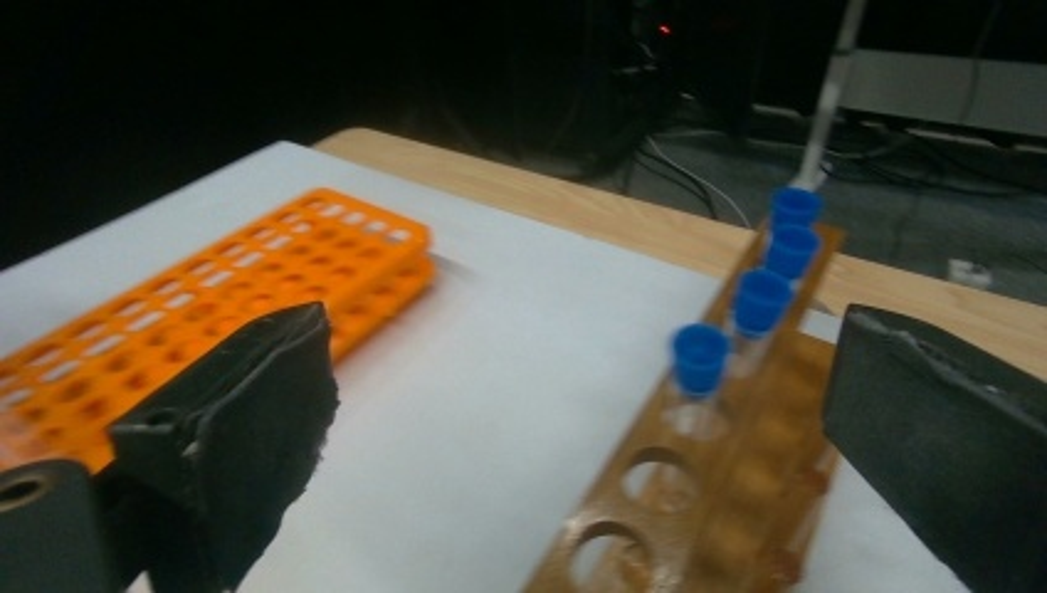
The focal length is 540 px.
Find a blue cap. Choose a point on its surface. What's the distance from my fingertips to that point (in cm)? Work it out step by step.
Where the fingertips would meet: pixel (565, 326), depth ≈ 11.2 cm
Blue cap: pixel (700, 339), depth ≈ 15.4 cm
Ahead = object depth - fingertip depth = 15.4 - 11.2 = 4.2 cm
Right of the fingertips ≈ 4.2 cm
Down from the fingertips ≈ 0.6 cm
Total distance = √(ahead² + right² + down²) = √(4.2² + 4.2² + 0.6²) = 6.0 cm
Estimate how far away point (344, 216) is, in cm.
37.9
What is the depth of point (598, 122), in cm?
160.9
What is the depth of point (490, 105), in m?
1.562
